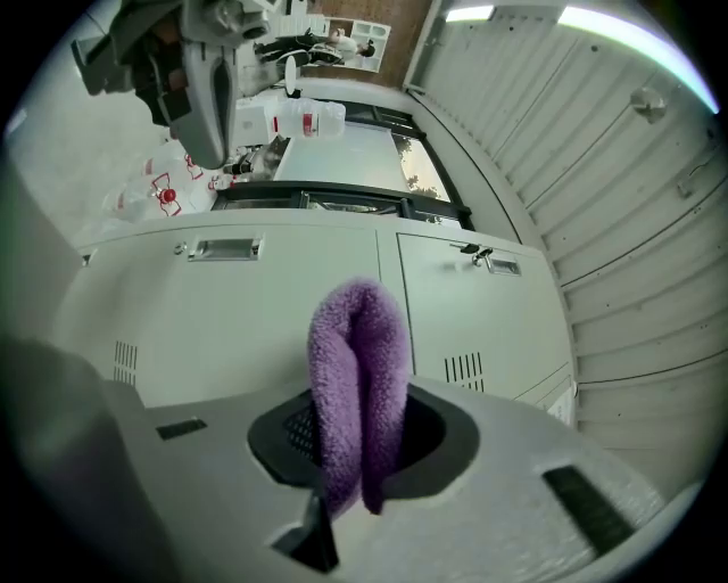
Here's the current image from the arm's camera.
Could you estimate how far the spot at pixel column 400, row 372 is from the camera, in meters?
About 0.07 m from the camera.

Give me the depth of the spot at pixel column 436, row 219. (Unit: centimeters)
Roughly 148 cm.

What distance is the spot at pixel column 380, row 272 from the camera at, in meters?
0.21 m from the camera.

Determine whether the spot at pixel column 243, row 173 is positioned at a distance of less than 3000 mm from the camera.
yes

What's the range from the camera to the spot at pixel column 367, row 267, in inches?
Depth: 8 in.

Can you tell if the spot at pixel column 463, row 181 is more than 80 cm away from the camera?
yes

